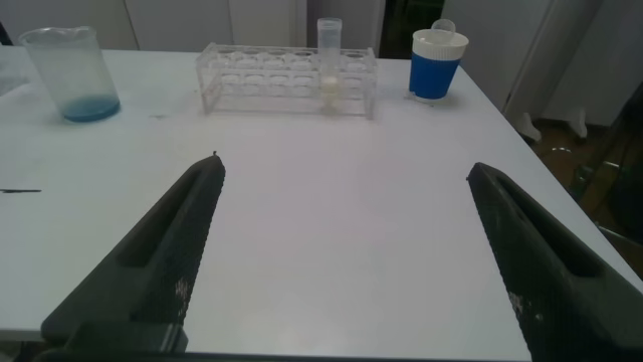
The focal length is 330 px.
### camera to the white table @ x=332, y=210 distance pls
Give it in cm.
Roughly 31.9cm.

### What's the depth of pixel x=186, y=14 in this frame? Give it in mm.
Roughly 1254mm.

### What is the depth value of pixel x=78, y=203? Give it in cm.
Roughly 31.8cm.

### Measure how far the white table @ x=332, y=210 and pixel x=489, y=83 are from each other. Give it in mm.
Roughly 1511mm.

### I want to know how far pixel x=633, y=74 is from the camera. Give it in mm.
Roughly 1582mm.

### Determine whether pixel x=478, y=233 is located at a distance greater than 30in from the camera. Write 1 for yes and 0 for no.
0

